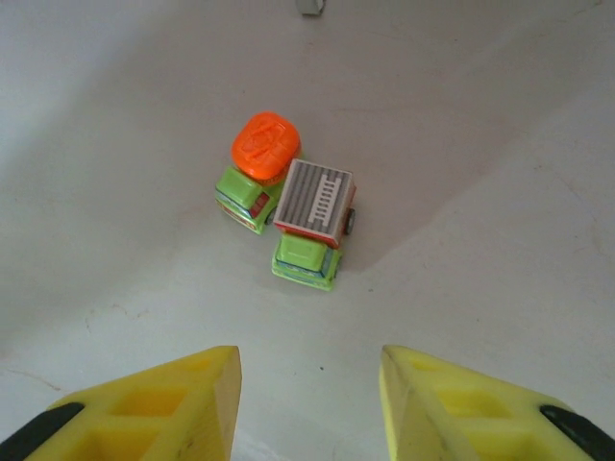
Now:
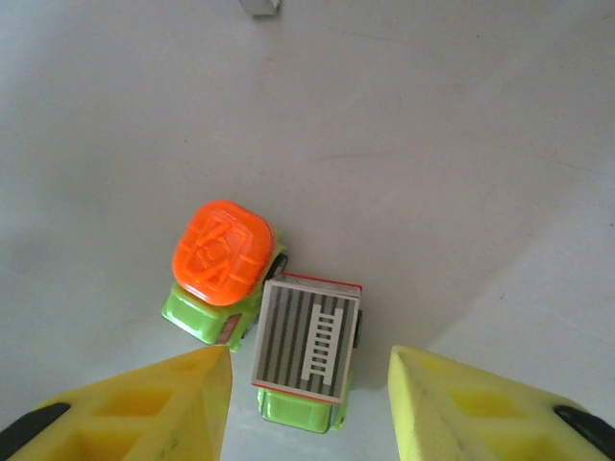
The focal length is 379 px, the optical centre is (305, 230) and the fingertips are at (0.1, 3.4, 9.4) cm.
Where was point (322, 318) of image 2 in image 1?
[327, 183]
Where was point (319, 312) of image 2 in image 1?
[325, 179]
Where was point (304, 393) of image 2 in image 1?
[308, 230]
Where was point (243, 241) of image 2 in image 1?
[281, 134]
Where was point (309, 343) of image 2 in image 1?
[316, 198]
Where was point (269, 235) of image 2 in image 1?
[298, 137]
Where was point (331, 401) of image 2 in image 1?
[325, 237]
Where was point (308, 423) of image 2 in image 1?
[307, 260]
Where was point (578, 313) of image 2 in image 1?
[508, 226]
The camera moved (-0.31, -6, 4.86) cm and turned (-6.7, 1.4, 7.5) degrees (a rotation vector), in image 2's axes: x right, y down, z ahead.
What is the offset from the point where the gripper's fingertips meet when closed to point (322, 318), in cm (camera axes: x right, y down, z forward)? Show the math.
Match in image 1: (327, 183)
Lens distortion: small
Corrected for the turn = (327, 183) rotated by (6.7, -1.4, -7.5) degrees = (309, 135)
Disparity in y = 135 − 318 = -183 px
Pixels from centre = 135 − 230 = -95 px
Depth = (focal length × move down − pixels from centre × move ahead) / disparity = (379 × (-6) − (-95) × 4.86) / (-183) = (-2274 − (-461.7)) / (-183) = -1812.3 / (-183) = 9.9 cm
Right of the camera = (x − centre x) × depth / focal length = (322 − 305) × 9.9 / 379 = 0.4 cm
Down from the camera = (y − centre y) × depth / focal length = (318 − 230) × 9.9 / 379 = 2.3 cm
Offset = (right, down, depth) − fingertips = (0.4, 2.3, 9.9) − (0.1, 3.4, 9.4) = (0.3, -1.1, 0.5) cm
Between the fingers? maybe
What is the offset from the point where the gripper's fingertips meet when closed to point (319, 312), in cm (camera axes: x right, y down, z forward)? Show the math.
Match in image 1: (325, 179)
Lens distortion: small
Corrected for the turn = (325, 179) rotated by (6.7, -1.4, -7.5) degrees = (306, 131)
Disparity in y = 131 − 312 = -181 px
Pixels from centre = 131 − 230 = -99 px
Depth = (focal length × move down − pixels from centre × move ahead) / disparity = (379 × (-6) − (-99) × 4.86) / (-181) = (-2274 − (-481.14)) / (-181) = -1792.86 / (-181) = 9.9 cm
Right of the camera = (x − centre x) × depth / focal length = (319 − 305) × 9.9 / 379 = 0.4 cm
Down from the camera = (y − centre y) × depth / focal length = (312 − 230) × 9.9 / 379 = 2.1 cm
Offset = (right, down, depth) − fingertips = (0.4, 2.1, 9.9) − (0.1, 3.4, 9.4) = (0.3, -1.3, 0.5) cm
Between the fingers? maybe
